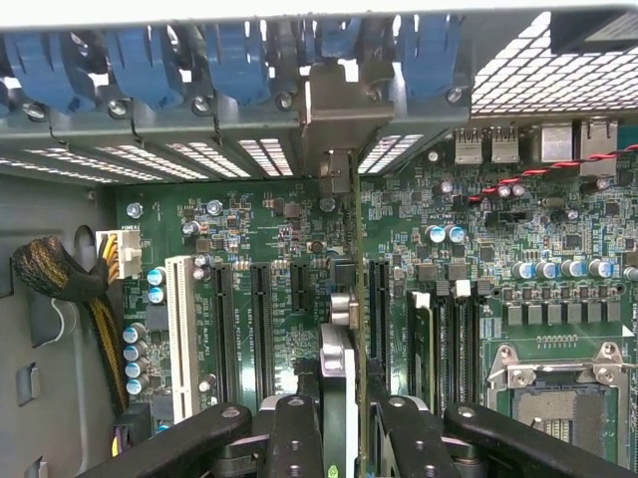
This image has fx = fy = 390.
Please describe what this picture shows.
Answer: The picture shows the inside of a metal computer case with a green motherboard, while a black gripper at the bottom holds a circuit card upright above the slots.
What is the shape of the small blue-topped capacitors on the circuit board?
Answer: Cylindrical
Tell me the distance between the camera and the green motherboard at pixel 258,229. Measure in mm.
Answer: 206 millimetres
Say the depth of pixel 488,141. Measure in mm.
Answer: 191 millimetres
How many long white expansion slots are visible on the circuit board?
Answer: One
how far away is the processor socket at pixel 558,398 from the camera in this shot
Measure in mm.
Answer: 209 millimetres
